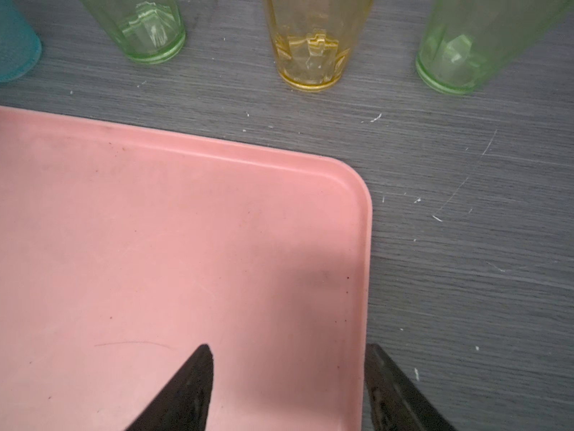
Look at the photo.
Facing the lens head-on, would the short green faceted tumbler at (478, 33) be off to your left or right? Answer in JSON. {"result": "left"}
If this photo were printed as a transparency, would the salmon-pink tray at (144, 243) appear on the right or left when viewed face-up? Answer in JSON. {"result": "left"}
